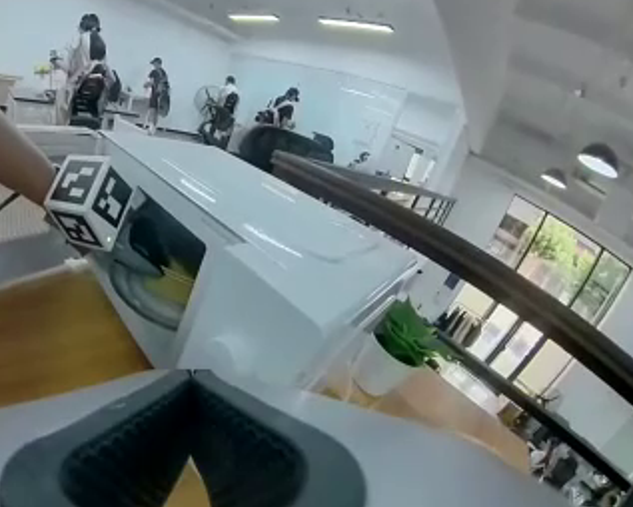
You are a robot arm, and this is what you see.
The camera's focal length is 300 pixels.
(1) Could you work out the distance between the container located at (172,292) and pixel (98,290)? Use a full sentence.
Solution: The direct distance between the container located at (172,292) and pixel (98,290) works out to 143 mm.
(2) Depth reading at the container located at (172,292)? Use a full sentence.
Solution: Looking through the camera, the container located at (172,292) is about 408 mm away.
(3) What's nearer the camera in this picture, pixel (98,290) or pixel (482,212)? Use a full sentence.
Solution: Between pixel (98,290) and pixel (482,212), the lens is nearest to pixel (98,290).
(4) In terms of depth, which comes first from the camera: pixel (390,232) or pixel (276,282)? Use a full sentence.
Solution: Of pixel (390,232) and pixel (276,282), the lower depth value goes to pixel (276,282).
(5) For this image, determine the depth of pixel (86,174). Use a full sentence.
Solution: Looking through the camera, pixel (86,174) is about 221 mm away.
(6) Estimate how far from the lens pixel (176,204) is. Use a full sentence.
Solution: Pixel (176,204) sits 280 mm from the camera.
(7) Pixel (152,120) — depth? Use a full sentence.
Solution: The picture puts pixel (152,120) at a depth of 4442 mm.
